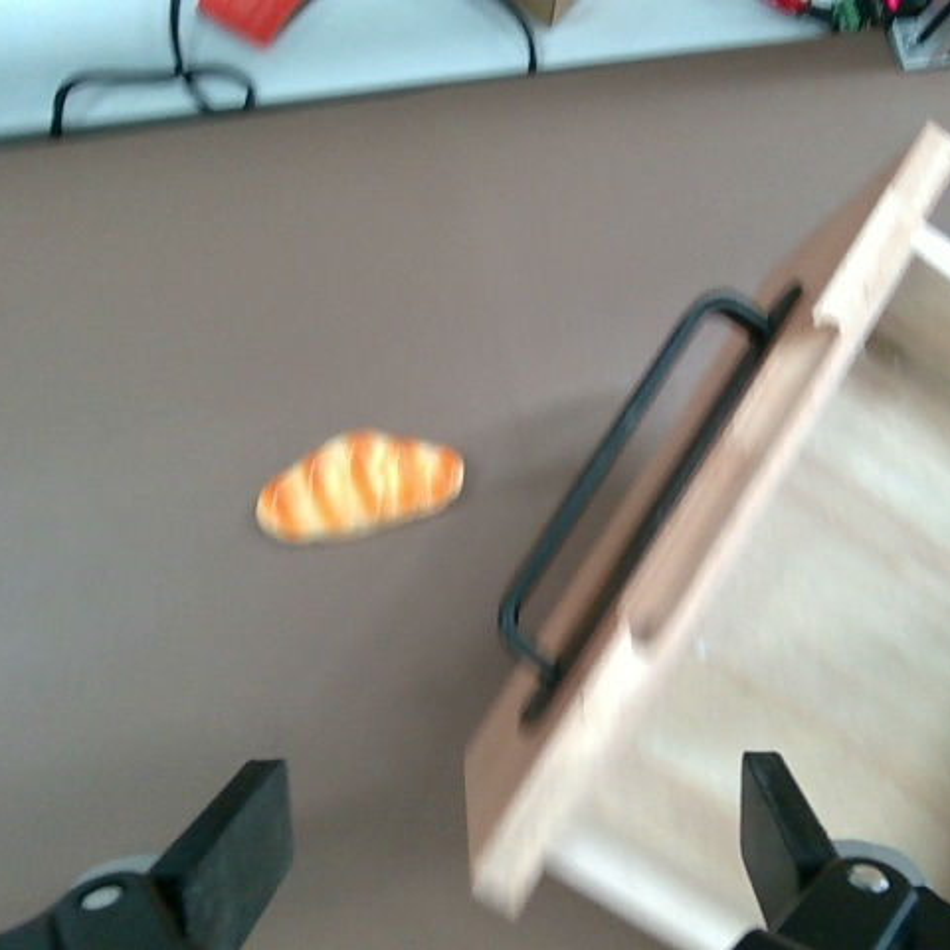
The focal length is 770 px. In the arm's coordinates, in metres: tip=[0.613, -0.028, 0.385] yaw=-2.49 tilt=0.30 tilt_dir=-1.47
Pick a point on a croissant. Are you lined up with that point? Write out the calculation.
Croissant: at (357, 487)
Where the gripper would land: (463, 608)
Gap right in the picture ≈ -0.069 m
Gap up in the picture ≈ 0.081 m
Picture right, in the arm's axes = (cos(yaw), sin(yaw)) = (cos(-2.49), sin(-2.49)) = (-0.795, -0.606)
Picture up, in the arm's axes = (-sin(yaw), cos(yaw)) = (0.606, -0.795)
Move = gap right * picture right + gap up * picture up = -0.069 * (-0.795, -0.606) + 0.081 * (0.606, -0.795) = (0.104, -0.023) m
Target = tip + move = (0.613, -0.028) + (0.104, -0.023) = (0.717, -0.051) m
Distance to move = sqrt(0.104^2 + (-0.023)^2) = 0.107 m
Lined up (within 0.02 m)? 0.107 >= 0.02, so no
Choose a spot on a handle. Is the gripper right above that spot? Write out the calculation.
Handle: at (594, 474)
Where the gripper would land: (463, 608)
Gap right in the picture ≈ 0.046 m
Gap up in the picture ≈ 0.068 m
Picture right, in the arm's axes = (cos(yaw), sin(yaw)) = (cos(-2.49), sin(-2.49)) = (-0.795, -0.606)
Picture up, in the arm's axes = (-sin(yaw), cos(yaw)) = (0.606, -0.795)
Move = gap right * picture right + gap up * picture up = 0.046 * (-0.795, -0.606) + 0.068 * (0.606, -0.795) = (0.005, -0.082) m
Target = tip + move = (0.613, -0.028) + (0.005, -0.082) = (0.618, -0.110) m
Distance to move = sqrt(0.005^2 + (-0.082)^2) = 0.082 m
Lined up (within 0.02 m)? 0.082 >= 0.02, so no
